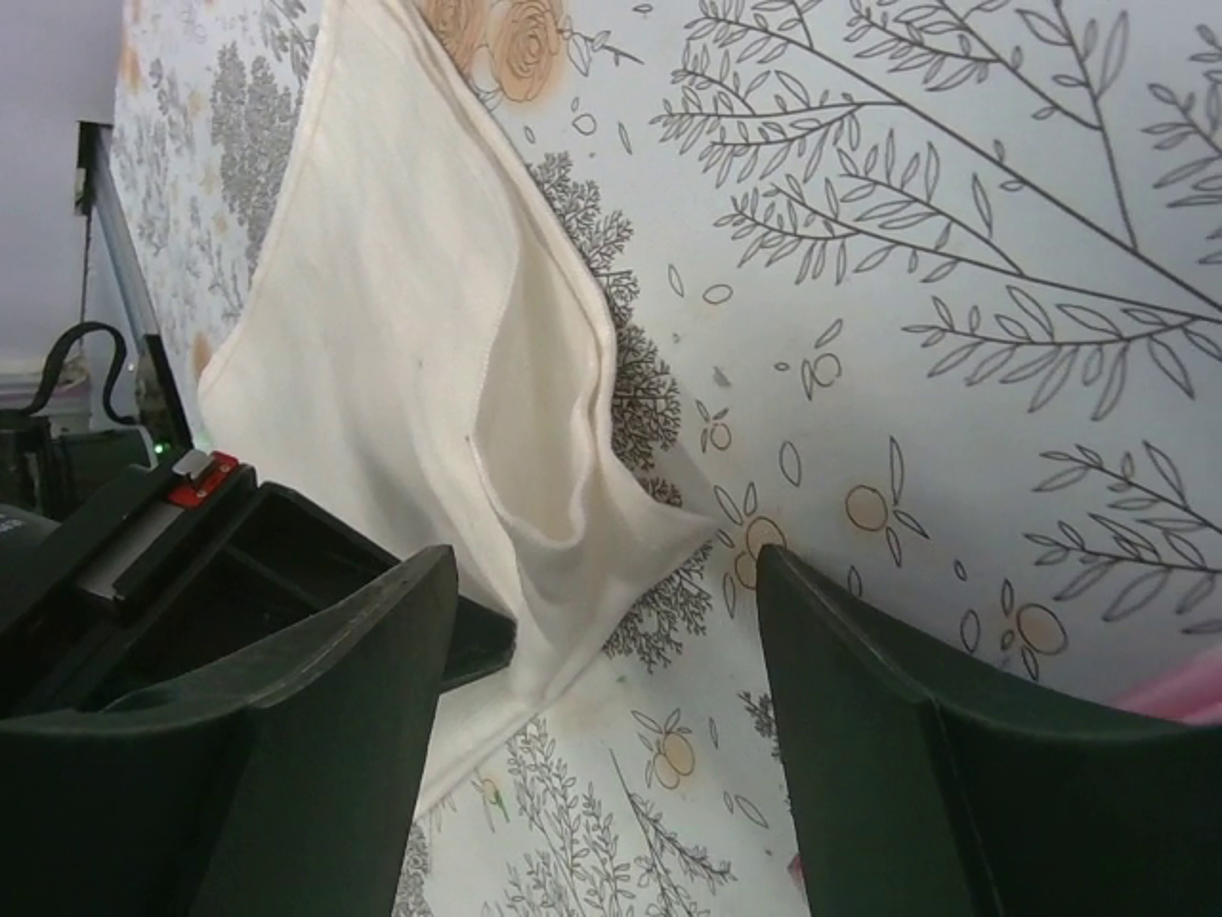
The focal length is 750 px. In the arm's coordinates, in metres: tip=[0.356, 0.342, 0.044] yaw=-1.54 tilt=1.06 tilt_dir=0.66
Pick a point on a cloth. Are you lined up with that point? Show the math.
Cloth: pixel (413, 373)
Spot straight below the gripper: (684, 546)
Gap right in the image ≈ -0.118 m
Gap up in the image ≈ 0.041 m
Image right, in the arm's axes = (cos(yaw), sin(yaw)) = (cos(-1.54), sin(-1.54)) = (0.031, -1.000)
Image up, in the arm's axes = (-sin(yaw), cos(yaw)) = (1.000, 0.031)
Move = gap right * image right + gap up * image up = -0.118 * (0.031, -1.000) + 0.041 * (1.000, 0.031) = (0.037, 0.119) m
Goal = tip + move = (0.356, 0.342) + (0.037, 0.119) = (0.393, 0.461) m
Length of the move = sqrt(0.037^2 + 0.119^2) = 0.125 m
Lined up (within 0.02 m)? 0.125 >= 0.02, so no
